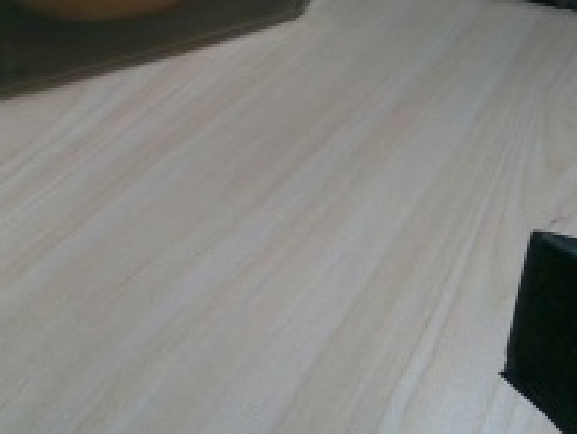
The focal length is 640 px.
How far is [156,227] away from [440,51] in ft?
0.625

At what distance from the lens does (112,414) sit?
6.23 inches

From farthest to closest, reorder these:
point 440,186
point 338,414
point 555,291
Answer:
point 440,186 → point 338,414 → point 555,291

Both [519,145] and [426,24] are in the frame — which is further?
[426,24]

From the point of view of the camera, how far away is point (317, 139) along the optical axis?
0.258 m

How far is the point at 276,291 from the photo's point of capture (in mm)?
201

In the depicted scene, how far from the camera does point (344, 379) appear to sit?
0.186 metres

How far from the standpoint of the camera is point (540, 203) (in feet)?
0.871

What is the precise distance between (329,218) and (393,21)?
155 millimetres

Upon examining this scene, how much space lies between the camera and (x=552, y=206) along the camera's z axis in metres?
0.266

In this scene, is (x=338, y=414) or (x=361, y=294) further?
(x=361, y=294)

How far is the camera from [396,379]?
0.192m

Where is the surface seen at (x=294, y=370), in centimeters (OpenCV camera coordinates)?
(0.1, 4.3, 18.4)

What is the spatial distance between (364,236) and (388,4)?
17.5 centimetres

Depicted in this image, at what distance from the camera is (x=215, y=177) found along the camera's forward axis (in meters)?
0.228

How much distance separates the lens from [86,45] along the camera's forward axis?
0.776 ft

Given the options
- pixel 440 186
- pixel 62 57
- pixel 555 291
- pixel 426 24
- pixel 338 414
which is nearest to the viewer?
pixel 555 291

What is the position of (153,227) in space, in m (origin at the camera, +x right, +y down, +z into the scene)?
(-0.044, 0.003, 0.205)

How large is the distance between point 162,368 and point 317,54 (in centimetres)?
18.1

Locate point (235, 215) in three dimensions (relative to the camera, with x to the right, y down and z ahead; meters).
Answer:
(-0.019, -0.001, 0.218)

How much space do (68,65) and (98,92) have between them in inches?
0.60

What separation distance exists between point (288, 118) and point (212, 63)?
0.147 ft

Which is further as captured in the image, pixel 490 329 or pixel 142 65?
pixel 142 65
